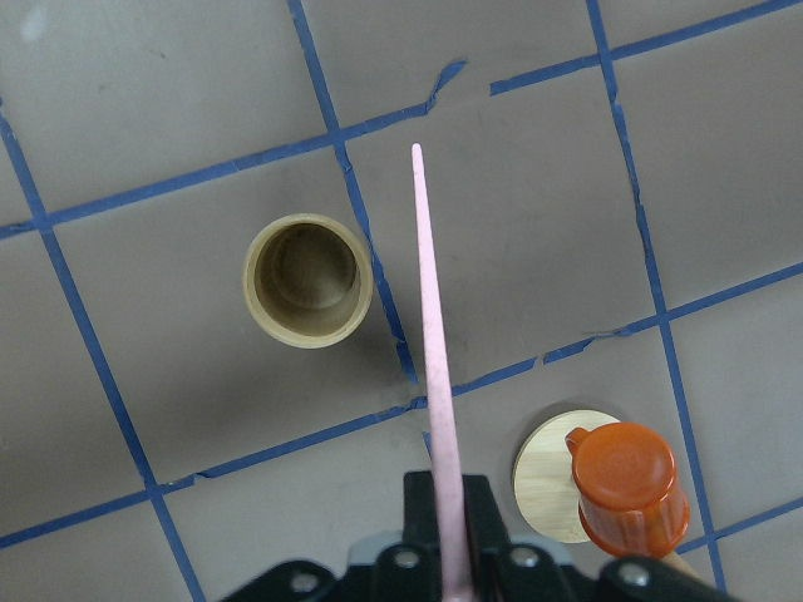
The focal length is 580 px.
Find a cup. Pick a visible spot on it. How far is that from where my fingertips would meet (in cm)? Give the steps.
Where the fingertips would meet: pixel (447, 515), depth: about 16.0 cm
Cup: pixel (308, 281), depth: about 48.5 cm
Ahead = object depth - fingertip depth = 48.5 - 16.0 = 32.5 cm
Right of the fingertips: about -9.5 cm
Down from the fingertips: about -7.3 cm
Distance = sqrt(ahead^2 + right^2 + down^2) = sqrt(32.5^2 + (-9.5)^2 + (-7.3)^2) = 34.6 cm
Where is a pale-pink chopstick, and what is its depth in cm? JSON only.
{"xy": [449, 502], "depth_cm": 14.3}
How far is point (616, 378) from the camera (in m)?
0.538
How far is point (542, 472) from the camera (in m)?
0.529
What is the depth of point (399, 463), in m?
0.522
